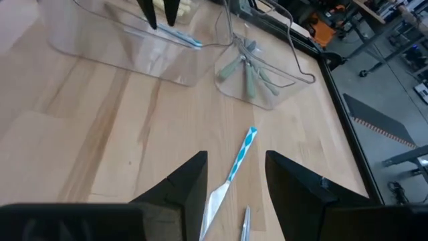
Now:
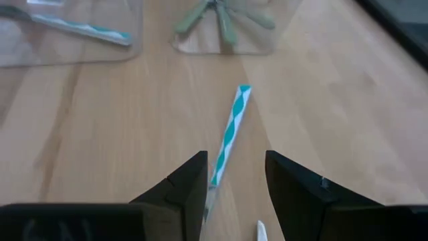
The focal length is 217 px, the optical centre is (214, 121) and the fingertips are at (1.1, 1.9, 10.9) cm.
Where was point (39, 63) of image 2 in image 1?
[137, 71]
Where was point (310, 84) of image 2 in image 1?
[288, 138]
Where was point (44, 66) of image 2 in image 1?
[140, 73]
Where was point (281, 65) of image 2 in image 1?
[275, 121]
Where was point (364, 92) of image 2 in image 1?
[315, 153]
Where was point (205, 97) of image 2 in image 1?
[230, 127]
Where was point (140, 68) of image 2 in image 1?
[195, 95]
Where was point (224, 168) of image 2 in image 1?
[236, 173]
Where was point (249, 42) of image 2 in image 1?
[260, 99]
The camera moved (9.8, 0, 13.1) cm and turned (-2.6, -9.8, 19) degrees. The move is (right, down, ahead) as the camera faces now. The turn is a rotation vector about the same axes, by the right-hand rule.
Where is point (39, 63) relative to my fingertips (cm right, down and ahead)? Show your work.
In image 1: (137, 71)
Lens distortion: small
Corrected for the turn = (137, 71) rotated by (2.6, 9.8, -19) degrees = (163, 84)
Parallax in x = 163 − 39 = 124 px
Pixels from centre = 163 − 214 = -51 px
Depth = (focal length × move right − pixels from centre × move ahead) / parallax = (217 × 9.8 − (-51) × 13.1) / 124 = (2126.6 − (-668.1)) / 124 = 2794.7 / 124 = 22.5 cm
Right of the camera ≈ -18.4 cm
Down from the camera ≈ -6.2 cm
Offset = (right, down, depth) − fingertips = (-18.4, -6.2, 22.5) − (1.1, 1.9, 10.9) = (-19.5, -8.1, 11.6) cm
Between the fingers? no
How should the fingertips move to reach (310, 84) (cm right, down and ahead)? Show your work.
In image 1: (288, 138)
Lens distortion: small
Corrected for the turn = (288, 138) rotated by (2.6, 9.8, -19) degrees = (332, 96)
Parallax in x = 332 − 310 = 22 px
Pixels from centre = 332 − 214 = 118 px
Depth = (focal length × move right − pixels from centre × move ahead) / parallax = (217 × 9.8 − 118 × 13.1) / 22 = (2126.6 − 1545.8) / 22 = 580.8 / 22 = 26.4 cm
Right of the camera = (x − centre x) × depth / focal length = (310 − 214) × 26.4 / 217 = 11.7 cm
Down from the camera = (y − centre y) × depth / focal length = (84 − 121) × 26.4 / 217 = -4.5 cm
Offset = (right, down, depth) − fingertips = (11.7, -4.5, 26.4) − (1.1, 1.9, 10.9) = (10.6, -6.4, 15.5) cm
Between the fingers? no
